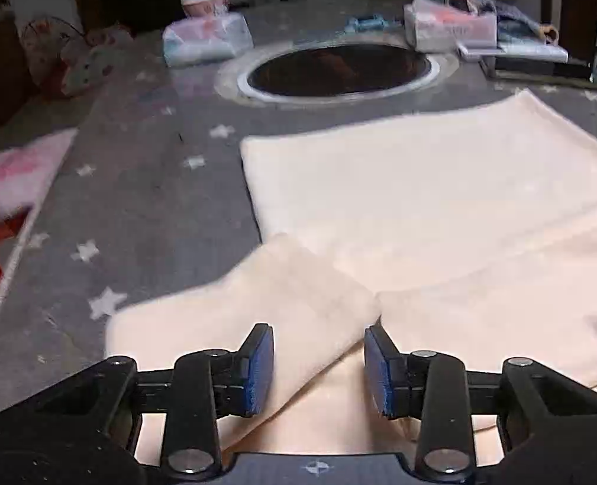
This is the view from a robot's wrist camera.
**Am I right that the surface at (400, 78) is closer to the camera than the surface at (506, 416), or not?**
no

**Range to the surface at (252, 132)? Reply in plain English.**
The surface at (252, 132) is at a depth of 39.6 centimeters.

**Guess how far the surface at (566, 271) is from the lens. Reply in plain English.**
The surface at (566, 271) sits 20.5 centimeters from the camera.

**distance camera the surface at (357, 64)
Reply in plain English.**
Along the camera's viewing axis, the surface at (357, 64) is 53.0 centimeters out.

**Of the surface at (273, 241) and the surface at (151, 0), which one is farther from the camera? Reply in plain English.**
From the camera's viewpoint, the farther of the surface at (151, 0) and the surface at (273, 241) is the surface at (151, 0).

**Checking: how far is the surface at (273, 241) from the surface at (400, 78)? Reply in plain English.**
In the real scene, the surface at (273, 241) and the surface at (400, 78) are separated by 33.6 centimeters, point to point.

